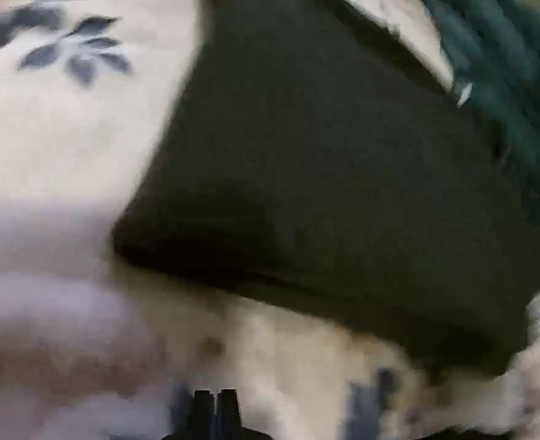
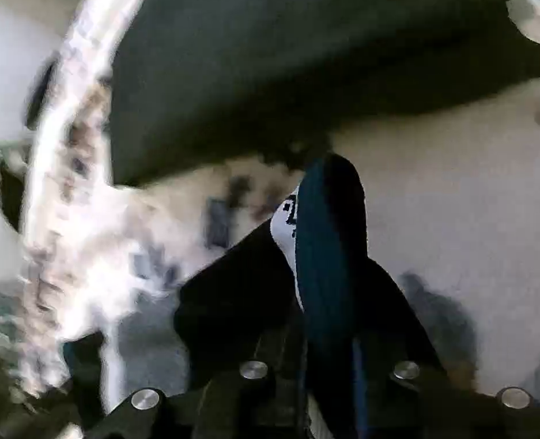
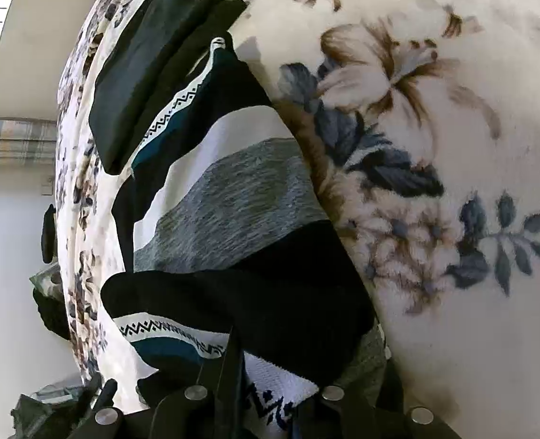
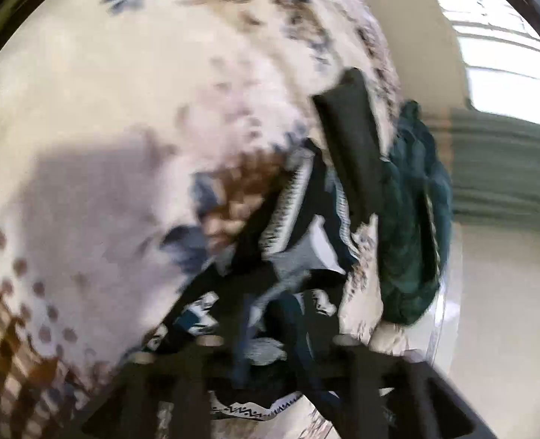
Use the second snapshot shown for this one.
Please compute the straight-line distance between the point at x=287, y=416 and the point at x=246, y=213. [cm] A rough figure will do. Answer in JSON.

{"answer_cm": 17}

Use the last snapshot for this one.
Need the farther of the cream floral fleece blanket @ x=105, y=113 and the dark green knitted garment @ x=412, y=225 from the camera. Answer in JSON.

{"answer": "dark green knitted garment"}

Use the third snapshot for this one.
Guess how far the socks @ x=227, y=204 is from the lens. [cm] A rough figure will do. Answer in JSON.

{"answer_cm": 22}

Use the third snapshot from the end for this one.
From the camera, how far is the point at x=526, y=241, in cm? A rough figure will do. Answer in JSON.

{"answer_cm": 11}

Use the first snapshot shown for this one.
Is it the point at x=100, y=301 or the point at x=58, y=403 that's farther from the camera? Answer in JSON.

{"answer": "point at x=100, y=301"}

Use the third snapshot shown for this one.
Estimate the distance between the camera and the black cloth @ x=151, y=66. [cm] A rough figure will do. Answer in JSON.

{"answer_cm": 34}

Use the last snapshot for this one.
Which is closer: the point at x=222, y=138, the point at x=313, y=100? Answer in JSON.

{"answer": "point at x=222, y=138"}

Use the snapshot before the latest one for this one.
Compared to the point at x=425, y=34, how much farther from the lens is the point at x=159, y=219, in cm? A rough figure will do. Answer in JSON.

{"answer_cm": 9}

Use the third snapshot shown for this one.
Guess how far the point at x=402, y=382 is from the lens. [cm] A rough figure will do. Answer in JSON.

{"answer_cm": 17}

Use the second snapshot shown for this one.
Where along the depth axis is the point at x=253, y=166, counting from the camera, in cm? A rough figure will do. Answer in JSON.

{"answer_cm": 23}

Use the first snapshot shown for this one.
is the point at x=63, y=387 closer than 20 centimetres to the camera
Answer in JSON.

{"answer": true}

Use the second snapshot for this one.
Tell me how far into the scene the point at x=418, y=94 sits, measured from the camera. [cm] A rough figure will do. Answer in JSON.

{"answer_cm": 15}

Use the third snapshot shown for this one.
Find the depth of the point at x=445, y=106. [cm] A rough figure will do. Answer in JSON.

{"answer_cm": 17}

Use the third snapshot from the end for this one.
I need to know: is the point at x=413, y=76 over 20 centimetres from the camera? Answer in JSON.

{"answer": false}

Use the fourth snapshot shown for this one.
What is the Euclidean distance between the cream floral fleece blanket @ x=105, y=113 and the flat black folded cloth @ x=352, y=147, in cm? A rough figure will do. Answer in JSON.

{"answer_cm": 35}

